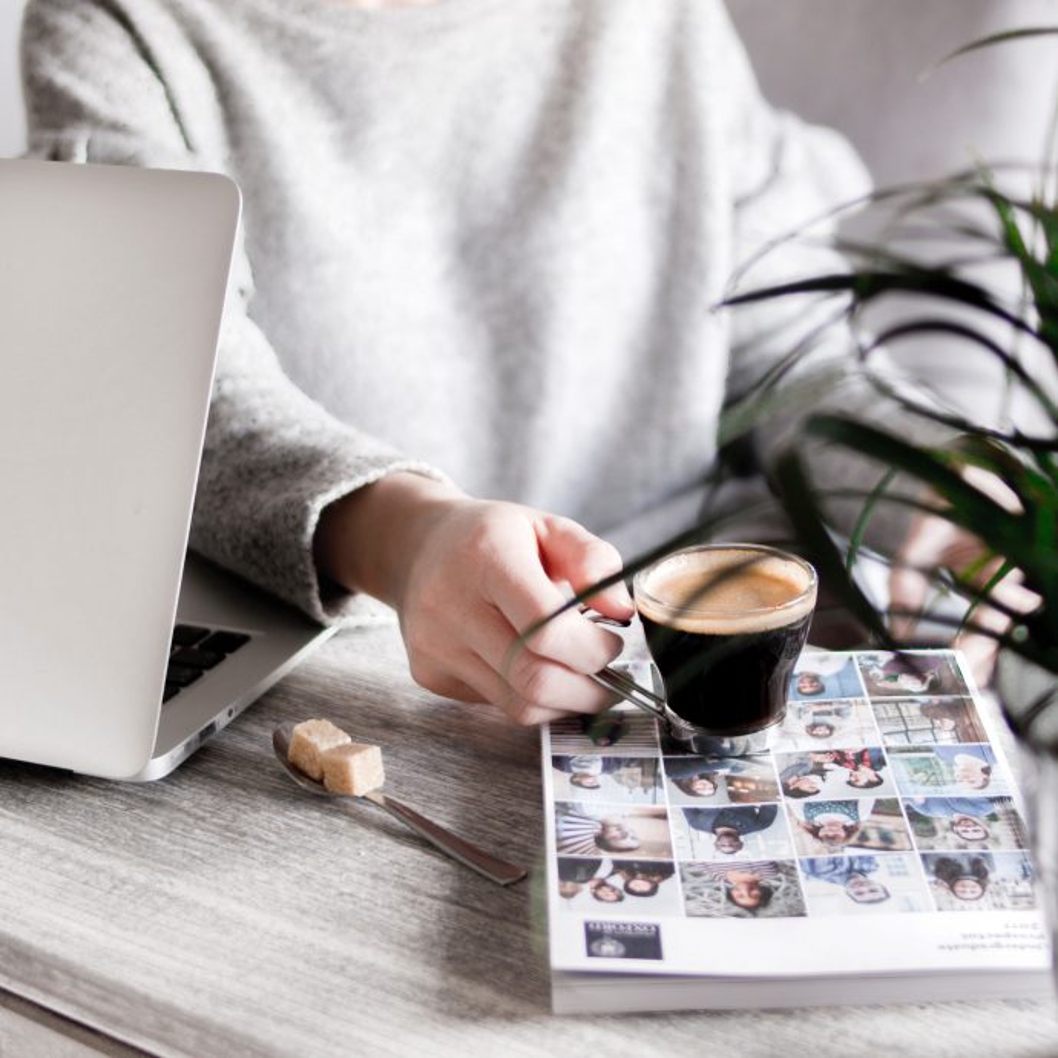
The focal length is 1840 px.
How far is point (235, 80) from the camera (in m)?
1.09
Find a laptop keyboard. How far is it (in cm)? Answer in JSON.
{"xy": [197, 655], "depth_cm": 81.0}
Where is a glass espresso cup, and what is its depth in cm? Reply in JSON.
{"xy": [722, 641], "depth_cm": 69.7}
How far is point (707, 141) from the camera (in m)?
1.20
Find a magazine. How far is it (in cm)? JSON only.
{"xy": [796, 853], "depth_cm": 65.1}
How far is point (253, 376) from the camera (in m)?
0.92
